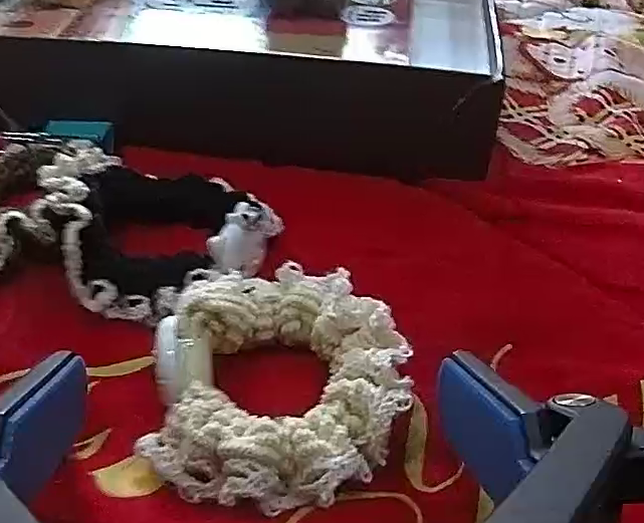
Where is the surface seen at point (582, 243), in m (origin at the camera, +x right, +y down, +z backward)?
(0.084, -0.005, -0.233)

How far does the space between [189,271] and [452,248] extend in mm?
81

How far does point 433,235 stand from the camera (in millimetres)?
234

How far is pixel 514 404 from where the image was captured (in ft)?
0.366

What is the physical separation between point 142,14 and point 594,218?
257 millimetres

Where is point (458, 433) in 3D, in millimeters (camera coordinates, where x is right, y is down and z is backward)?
(24, 30, -128)

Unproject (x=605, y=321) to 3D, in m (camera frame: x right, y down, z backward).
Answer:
(0.081, 0.018, -0.203)

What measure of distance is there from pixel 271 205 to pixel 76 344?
0.279ft

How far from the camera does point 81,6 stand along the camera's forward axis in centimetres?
38.3

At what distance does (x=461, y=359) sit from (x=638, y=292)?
10.7cm

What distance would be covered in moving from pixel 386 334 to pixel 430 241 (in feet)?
0.219

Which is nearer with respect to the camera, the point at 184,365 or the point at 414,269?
the point at 184,365

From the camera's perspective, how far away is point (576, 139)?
0.289 metres

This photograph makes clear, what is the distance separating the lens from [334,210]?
0.804 ft

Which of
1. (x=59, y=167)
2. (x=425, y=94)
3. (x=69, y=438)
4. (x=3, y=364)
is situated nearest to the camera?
(x=69, y=438)

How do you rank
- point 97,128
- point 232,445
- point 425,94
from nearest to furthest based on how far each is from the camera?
1. point 232,445
2. point 425,94
3. point 97,128

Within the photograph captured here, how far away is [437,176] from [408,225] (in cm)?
3.1

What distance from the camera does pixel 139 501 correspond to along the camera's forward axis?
0.484ft

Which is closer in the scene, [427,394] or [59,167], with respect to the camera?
[427,394]

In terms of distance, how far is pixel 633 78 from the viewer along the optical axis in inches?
12.79

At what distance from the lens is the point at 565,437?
0.089 metres

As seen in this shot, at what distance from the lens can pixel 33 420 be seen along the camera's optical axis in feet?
0.340

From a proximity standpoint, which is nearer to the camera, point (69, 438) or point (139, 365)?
point (69, 438)
